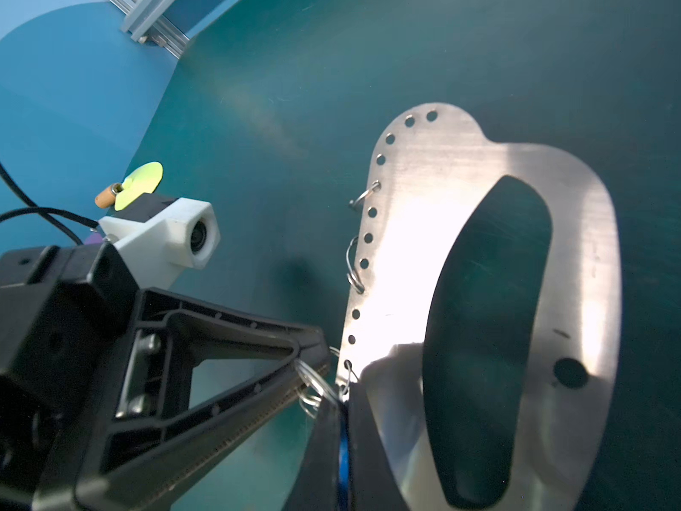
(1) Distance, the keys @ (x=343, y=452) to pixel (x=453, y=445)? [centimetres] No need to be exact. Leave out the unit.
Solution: 6
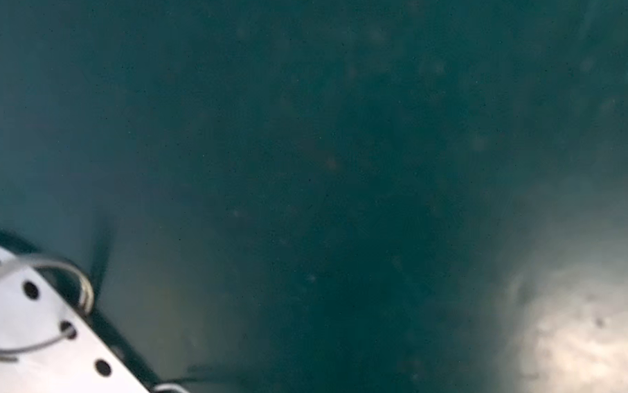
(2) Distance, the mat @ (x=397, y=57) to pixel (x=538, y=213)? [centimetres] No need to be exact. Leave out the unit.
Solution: 3
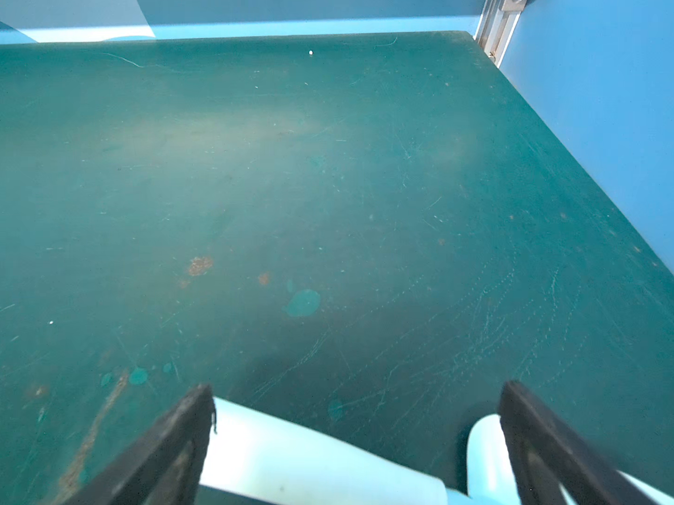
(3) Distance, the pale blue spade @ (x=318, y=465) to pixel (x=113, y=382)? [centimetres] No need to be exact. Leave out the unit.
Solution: 11
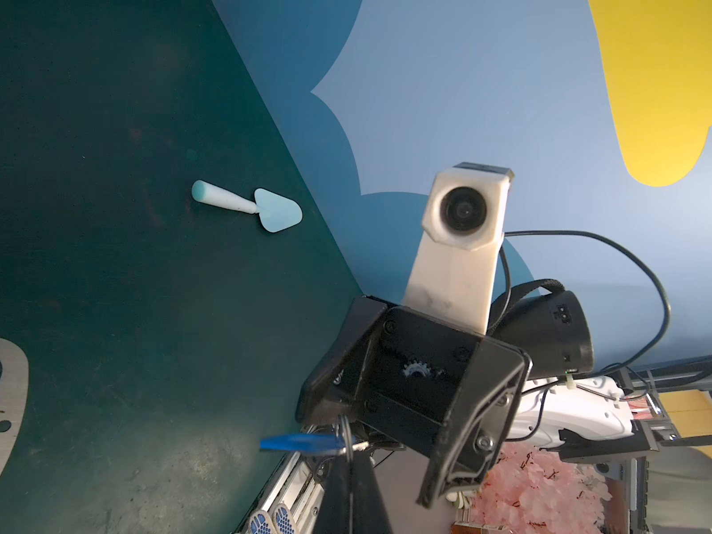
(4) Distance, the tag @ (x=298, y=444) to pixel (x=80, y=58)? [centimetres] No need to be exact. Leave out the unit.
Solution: 47
